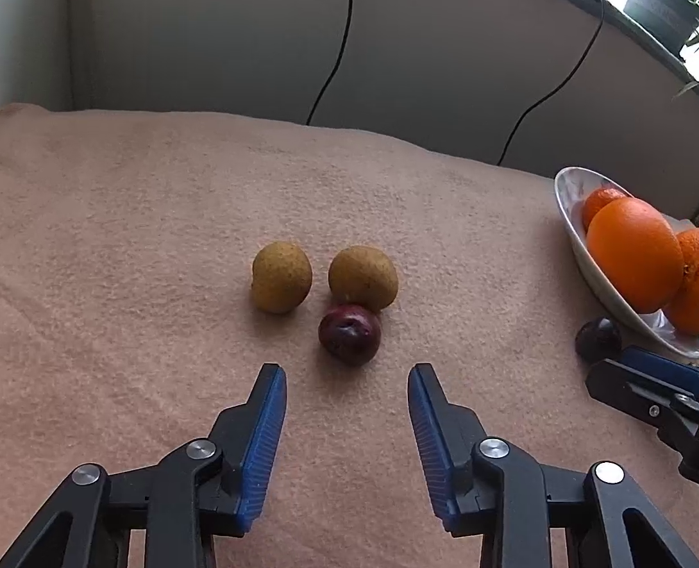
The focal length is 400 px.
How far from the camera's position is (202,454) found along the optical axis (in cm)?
7.5

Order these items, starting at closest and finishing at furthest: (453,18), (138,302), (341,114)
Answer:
(138,302), (453,18), (341,114)

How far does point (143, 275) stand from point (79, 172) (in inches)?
3.29

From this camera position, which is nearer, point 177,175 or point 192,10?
point 177,175

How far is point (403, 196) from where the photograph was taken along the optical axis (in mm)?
222

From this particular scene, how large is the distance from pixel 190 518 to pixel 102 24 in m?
0.405

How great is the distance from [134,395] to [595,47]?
54.0 centimetres

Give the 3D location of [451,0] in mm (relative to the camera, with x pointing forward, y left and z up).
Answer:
(296, -98, 270)

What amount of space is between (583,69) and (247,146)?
42.0 centimetres

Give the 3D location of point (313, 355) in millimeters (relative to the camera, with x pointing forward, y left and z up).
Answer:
(150, 14, -27)

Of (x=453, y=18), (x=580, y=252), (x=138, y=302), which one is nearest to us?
(x=138, y=302)

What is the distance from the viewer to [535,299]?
203mm

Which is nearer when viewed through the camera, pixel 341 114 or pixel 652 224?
pixel 652 224

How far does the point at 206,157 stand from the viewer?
0.199 m

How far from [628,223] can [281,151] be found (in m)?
0.212

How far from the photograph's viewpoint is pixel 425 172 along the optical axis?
0.247 meters

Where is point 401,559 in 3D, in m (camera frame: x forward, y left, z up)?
(0.107, -0.017, -0.092)

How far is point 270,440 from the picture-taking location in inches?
3.65

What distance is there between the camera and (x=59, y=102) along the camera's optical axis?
27.8 centimetres

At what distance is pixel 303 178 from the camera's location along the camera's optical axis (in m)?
0.209

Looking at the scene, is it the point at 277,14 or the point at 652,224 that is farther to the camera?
the point at 277,14

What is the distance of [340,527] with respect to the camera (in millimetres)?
110

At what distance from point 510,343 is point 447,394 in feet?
0.161
